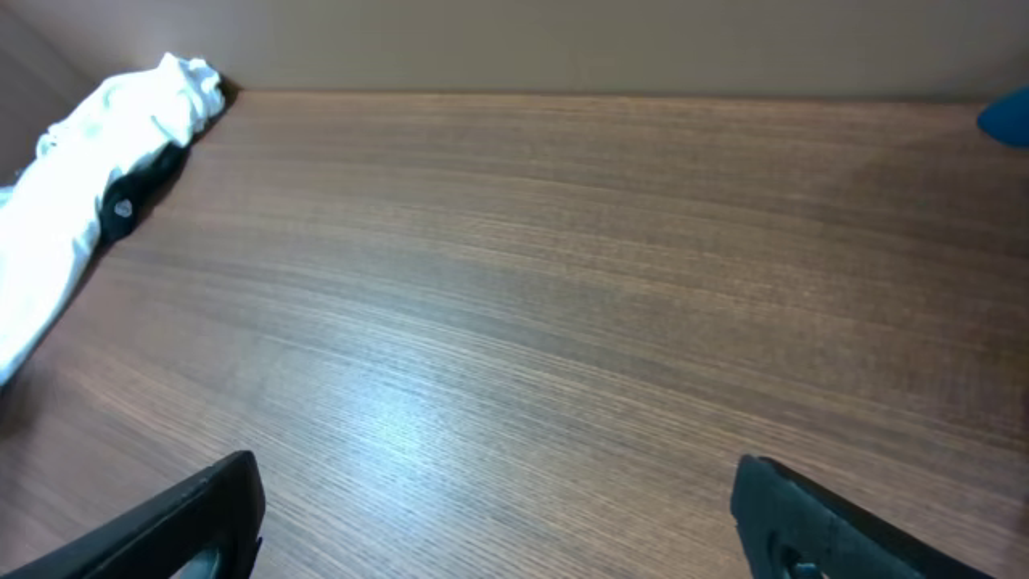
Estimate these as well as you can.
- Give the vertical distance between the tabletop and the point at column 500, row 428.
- 0.0 cm
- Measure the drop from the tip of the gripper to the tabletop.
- 19.4 cm
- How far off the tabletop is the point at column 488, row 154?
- 0.0 cm
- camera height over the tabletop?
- 28.8 cm
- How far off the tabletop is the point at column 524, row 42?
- 5.3 cm
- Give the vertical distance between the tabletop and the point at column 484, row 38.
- 5.8 cm
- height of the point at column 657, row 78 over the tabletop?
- 1.6 cm
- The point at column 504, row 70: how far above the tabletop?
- 2.5 cm
